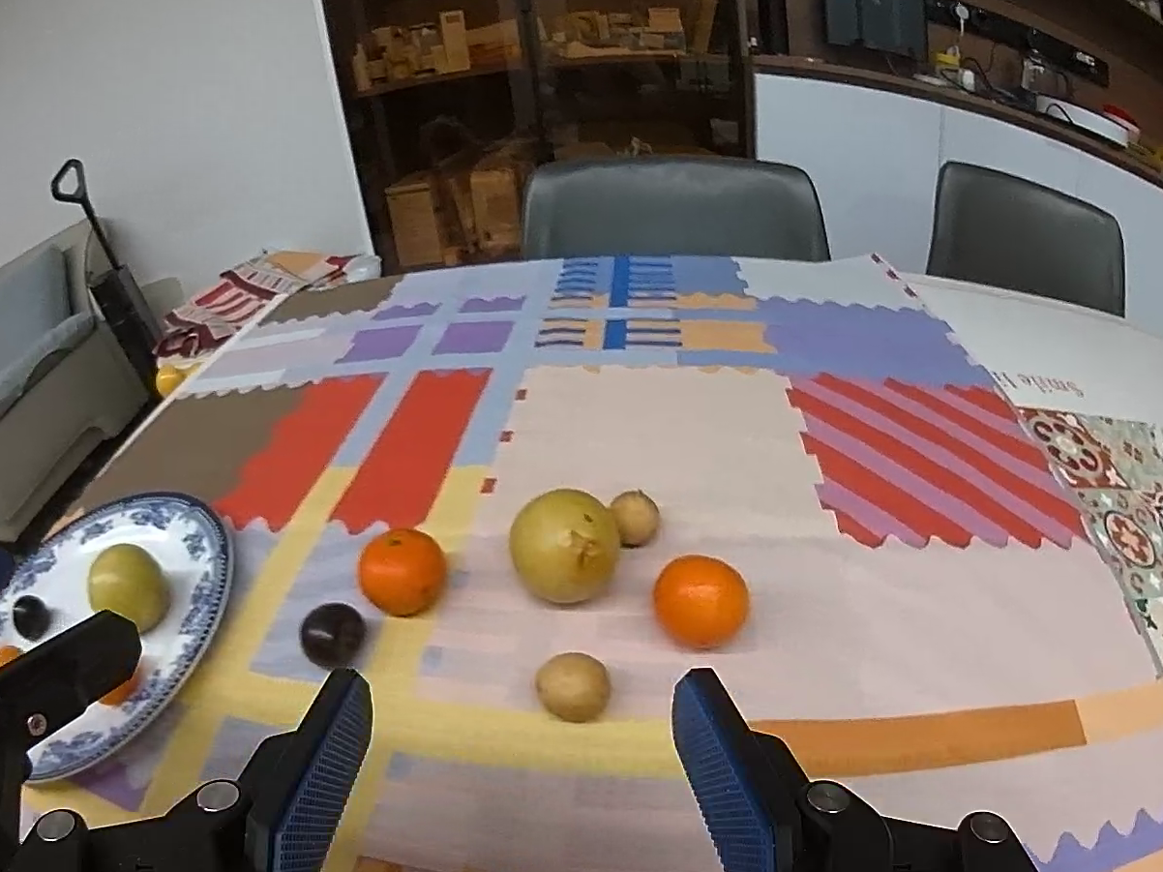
The large pear: how wide, in mm? A rough figure will do. Format: JSON
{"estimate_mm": 47}
Could you work out the distance between the blue-and-white plate @ (209,530) and the dark plum @ (332,632), in mm? A rough figure will do. Format: JSON
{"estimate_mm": 137}
between the large pear and the blue-and-white plate which is further from camera
Format: JSON
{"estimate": "blue-and-white plate"}
